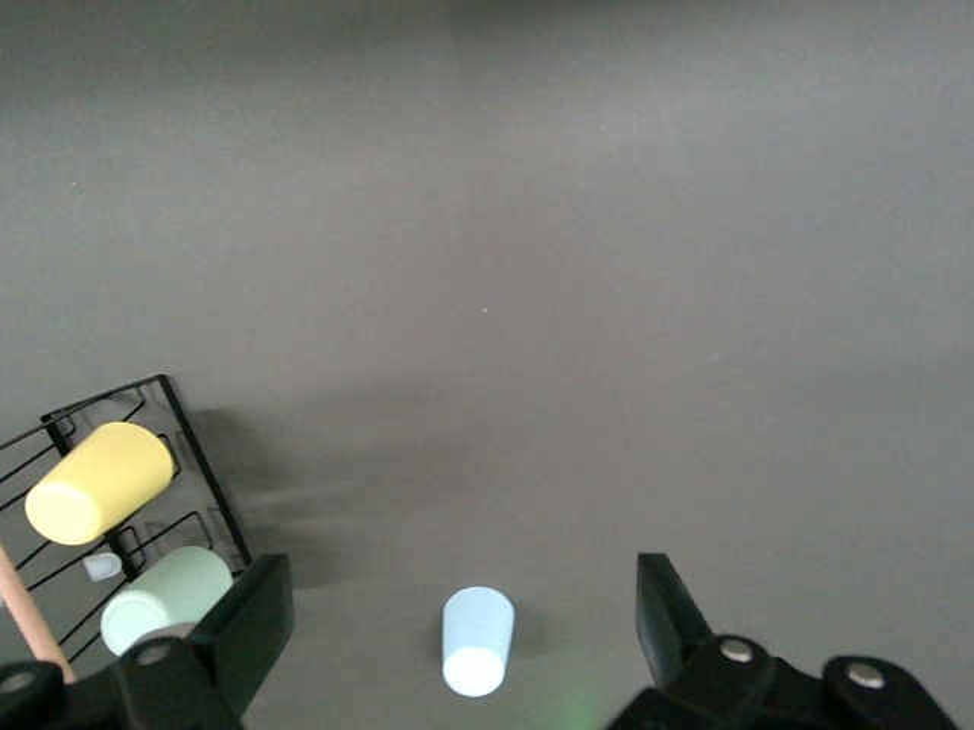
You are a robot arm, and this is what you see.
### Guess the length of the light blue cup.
10.7 centimetres

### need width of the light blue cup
7.0 centimetres

